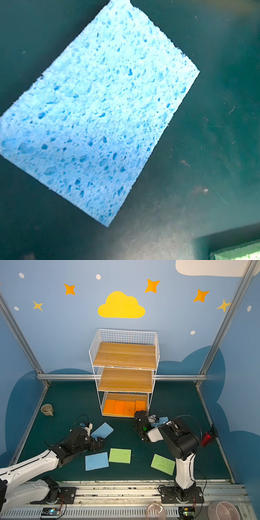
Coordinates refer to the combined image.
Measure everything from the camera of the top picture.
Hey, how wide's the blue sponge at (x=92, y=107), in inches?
Measured across, the blue sponge at (x=92, y=107) comes to 2.9 inches.
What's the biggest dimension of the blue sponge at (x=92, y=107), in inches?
Measured along its longest side, the blue sponge at (x=92, y=107) is about 4.6 inches.
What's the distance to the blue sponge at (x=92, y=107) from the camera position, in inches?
Seen from the camera, the blue sponge at (x=92, y=107) lies at a depth of 5.4 inches.
